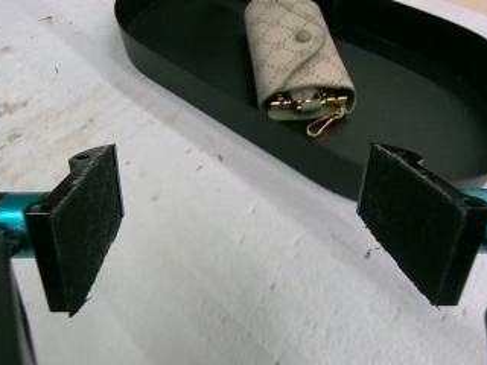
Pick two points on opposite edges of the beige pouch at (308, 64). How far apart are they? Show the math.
True span ≈ 5.8 cm
Endpoints: (254, 73), (340, 59)
Span in pixels = √((340 - 254)² + (73 - 59)²) = 87 px
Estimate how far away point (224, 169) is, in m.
0.198
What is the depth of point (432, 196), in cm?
7.8
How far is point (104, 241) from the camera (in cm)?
9.5
